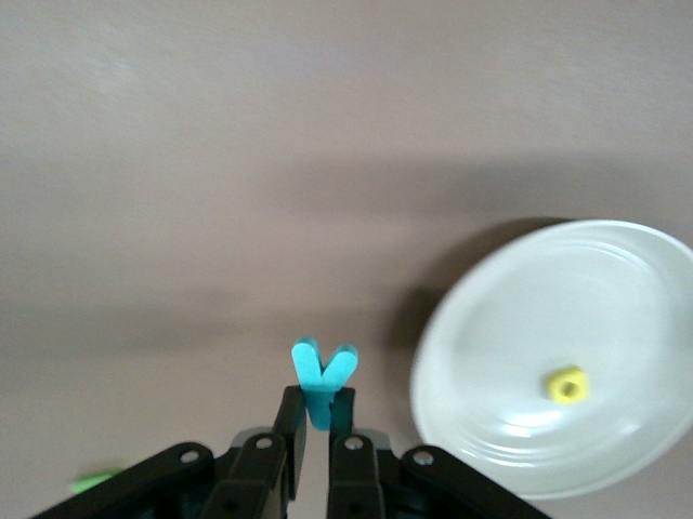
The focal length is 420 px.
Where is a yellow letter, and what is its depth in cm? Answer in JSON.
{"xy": [566, 384], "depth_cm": 28.0}
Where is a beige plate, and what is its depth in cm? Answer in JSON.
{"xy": [509, 323], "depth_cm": 26.4}
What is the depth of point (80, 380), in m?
0.263
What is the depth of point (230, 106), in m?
0.220
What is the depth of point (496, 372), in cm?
27.4
